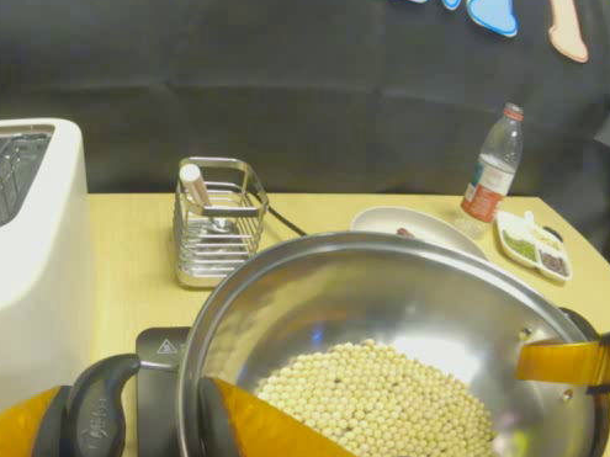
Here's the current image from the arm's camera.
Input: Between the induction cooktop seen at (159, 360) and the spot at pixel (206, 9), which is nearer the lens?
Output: The induction cooktop seen at (159, 360) is the nearer one.
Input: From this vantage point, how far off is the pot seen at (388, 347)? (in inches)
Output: Approximately 10.9 inches.
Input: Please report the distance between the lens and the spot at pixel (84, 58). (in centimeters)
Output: That's 36.6 centimeters.
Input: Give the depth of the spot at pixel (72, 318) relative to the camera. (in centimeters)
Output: 20.3 centimeters.
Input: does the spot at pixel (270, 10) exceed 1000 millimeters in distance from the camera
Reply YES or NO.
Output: NO
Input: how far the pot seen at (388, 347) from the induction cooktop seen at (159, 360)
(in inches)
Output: I get 6.5 inches.
